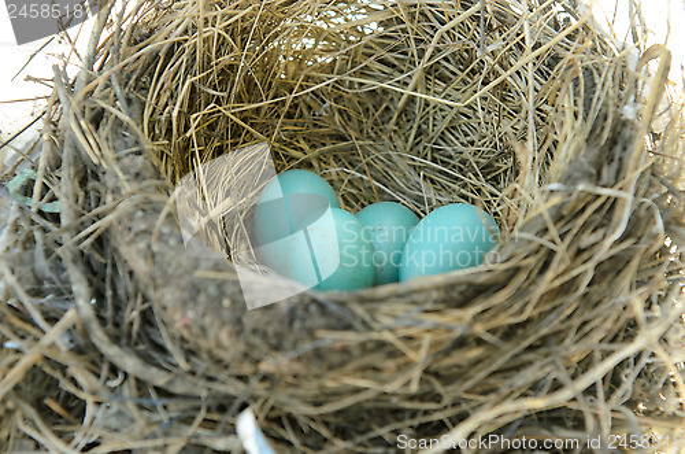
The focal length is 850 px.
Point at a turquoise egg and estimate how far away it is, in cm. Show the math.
Location: (288, 211)
Edge pixels: (259, 257), (314, 173)
Span in the image = √((314 - 259)² + (257 - 173)²) = 100 px
Real span ≈ 2.5 cm
Distance = focal length × real span / span in the image = 850 × 2.5 / 100 = 21.2 cm
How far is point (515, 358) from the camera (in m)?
0.166
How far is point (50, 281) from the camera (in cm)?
18.1
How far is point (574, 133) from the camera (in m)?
0.190
